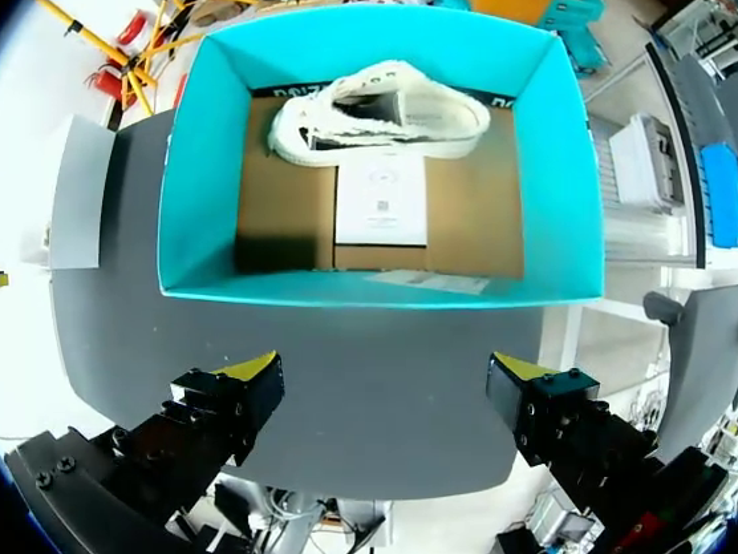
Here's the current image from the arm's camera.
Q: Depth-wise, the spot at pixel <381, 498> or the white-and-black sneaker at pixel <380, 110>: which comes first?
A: the white-and-black sneaker at pixel <380, 110>
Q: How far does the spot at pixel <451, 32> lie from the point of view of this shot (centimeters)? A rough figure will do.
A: 20 cm
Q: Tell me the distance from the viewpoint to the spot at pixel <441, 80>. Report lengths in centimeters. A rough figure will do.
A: 28 cm
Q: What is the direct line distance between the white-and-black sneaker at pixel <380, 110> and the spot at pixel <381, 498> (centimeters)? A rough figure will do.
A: 59 cm
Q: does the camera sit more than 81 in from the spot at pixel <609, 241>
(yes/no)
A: no
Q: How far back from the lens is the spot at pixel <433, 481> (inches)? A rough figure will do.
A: 15 in
